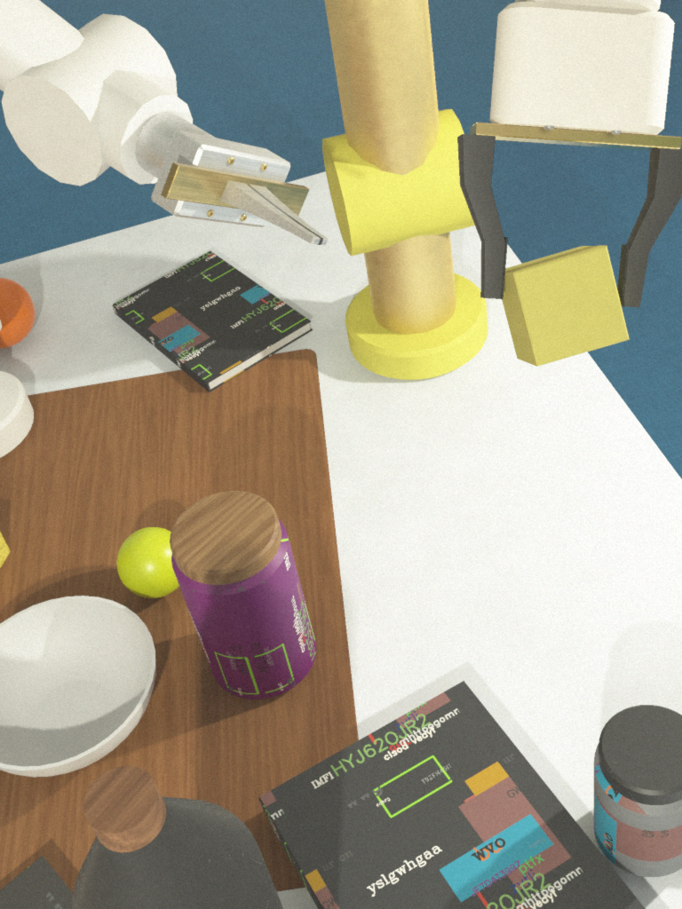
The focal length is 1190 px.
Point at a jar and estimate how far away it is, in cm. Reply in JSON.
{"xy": [243, 594], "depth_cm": 78.9}
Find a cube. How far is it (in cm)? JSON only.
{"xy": [563, 305], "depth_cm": 59.4}
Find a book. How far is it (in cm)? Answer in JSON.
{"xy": [211, 320], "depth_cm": 120.2}
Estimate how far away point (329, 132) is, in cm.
318.7
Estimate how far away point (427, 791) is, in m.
0.777
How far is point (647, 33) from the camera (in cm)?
58.0
